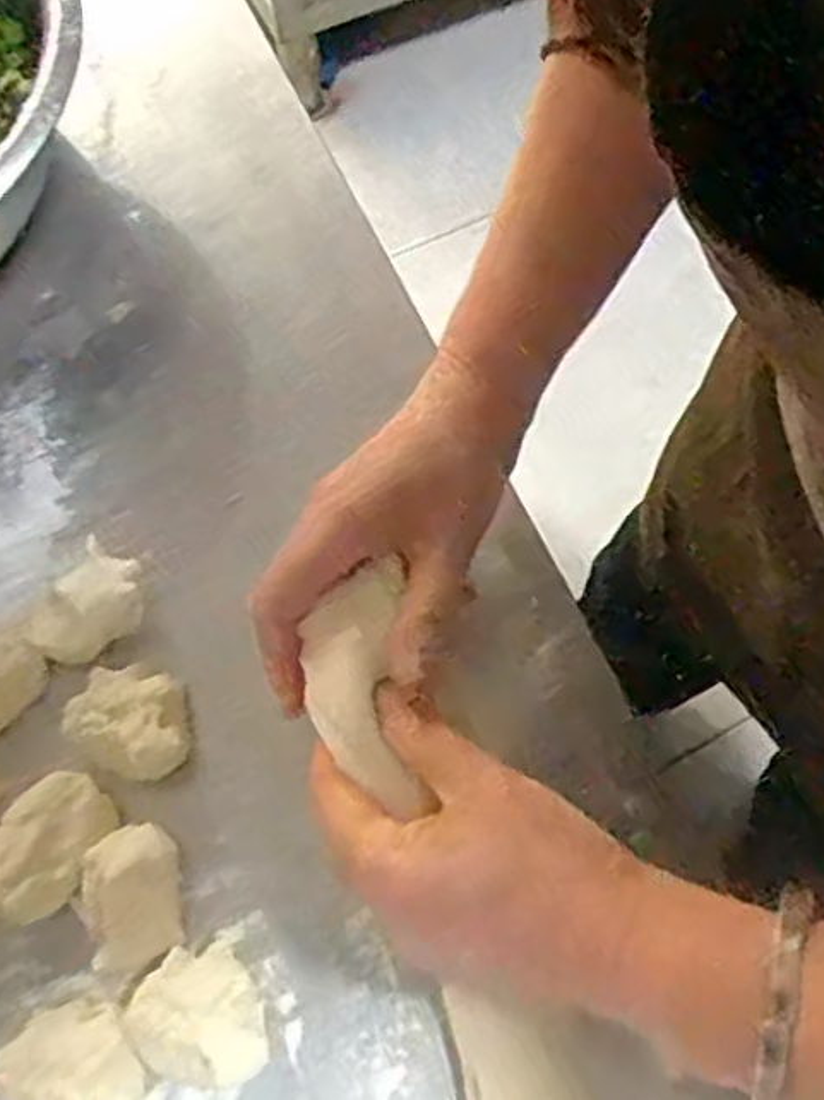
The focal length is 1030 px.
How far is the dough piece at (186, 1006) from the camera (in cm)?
37.4
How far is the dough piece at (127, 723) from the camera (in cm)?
42.2
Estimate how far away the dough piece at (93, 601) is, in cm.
44.1
